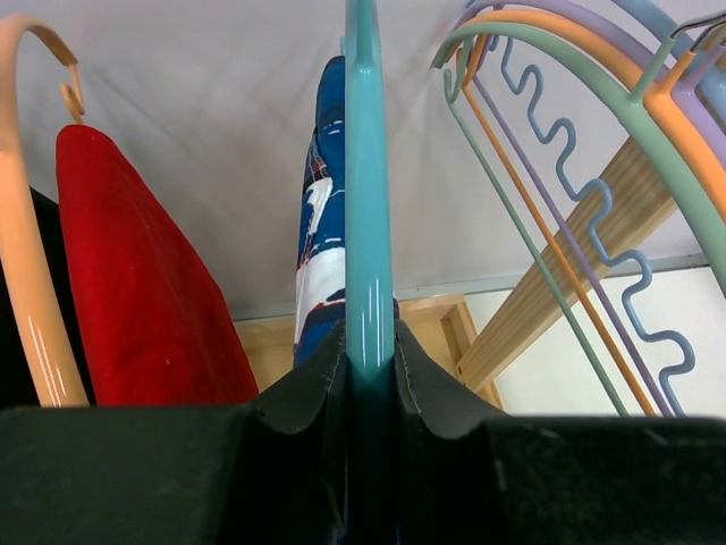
Operator: Quick one: depth of the spot at column 246, row 337?
Robot: 62.5 centimetres
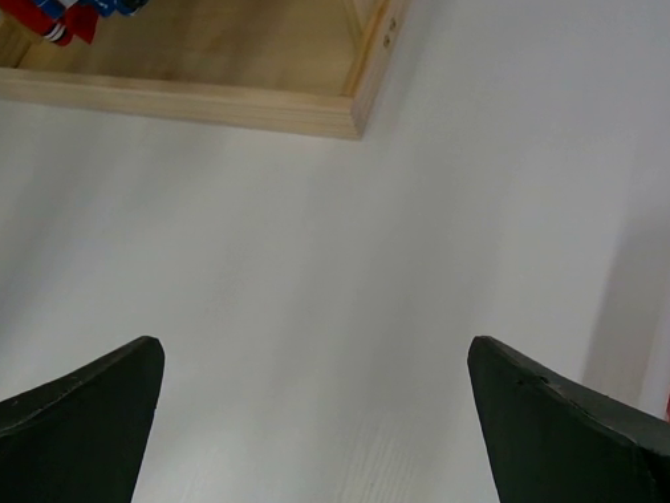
Operator: Quick one: depth of the spot at column 161, row 238?
Robot: 56.2 centimetres
